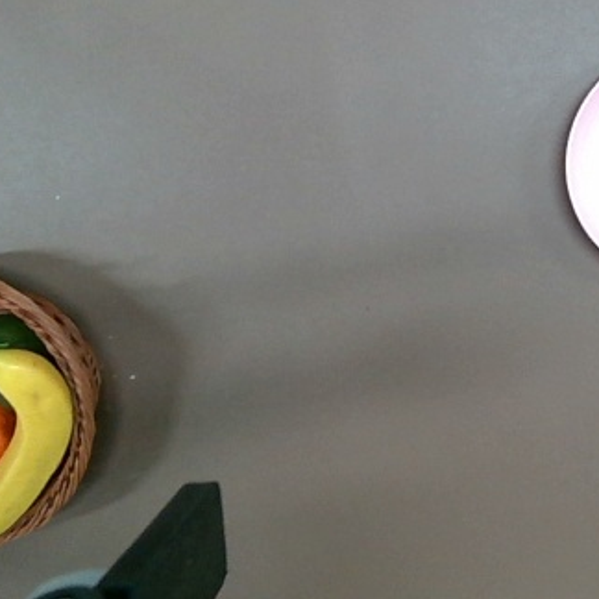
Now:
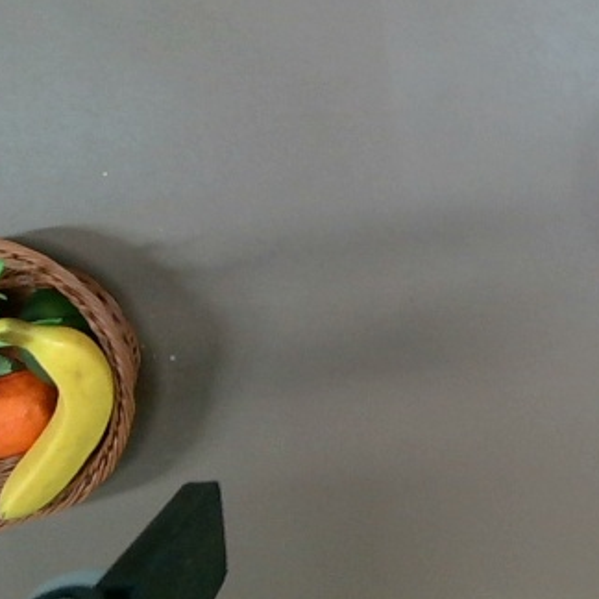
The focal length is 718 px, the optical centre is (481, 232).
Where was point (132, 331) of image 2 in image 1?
[91, 353]
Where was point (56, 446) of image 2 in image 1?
[15, 470]
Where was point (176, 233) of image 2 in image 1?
[132, 253]
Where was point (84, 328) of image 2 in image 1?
[40, 350]
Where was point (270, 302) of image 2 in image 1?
[228, 316]
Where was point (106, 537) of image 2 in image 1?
[72, 561]
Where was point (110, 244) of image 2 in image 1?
[65, 267]
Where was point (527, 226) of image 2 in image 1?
[477, 230]
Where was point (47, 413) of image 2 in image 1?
[6, 437]
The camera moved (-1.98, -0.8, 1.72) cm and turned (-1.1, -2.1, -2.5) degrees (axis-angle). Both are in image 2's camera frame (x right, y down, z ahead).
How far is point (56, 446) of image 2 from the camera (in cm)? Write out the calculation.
Match in image 1: (15, 470)
Lens distortion: too large to triangulate
Depth ≈ 55.6 cm
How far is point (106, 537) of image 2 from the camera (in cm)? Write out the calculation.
Match in image 1: (72, 561)
Lens distortion: small
Corrected for the turn = (72, 561) rotated by (1.1, 2.1, 2.5) degrees = (96, 521)
Shift in y = 521 - 537 = -16 px
Pixels from centre = 521 - 232 = 289 px
Depth = (focal length * move down - pixels from centre * move ahead) / shift = (718 * (-0.8) - 289 * 1.72) / (-16) = (-574.4 - 497.08) / (-16) = -1071.48 / (-16) = 67.0 cm
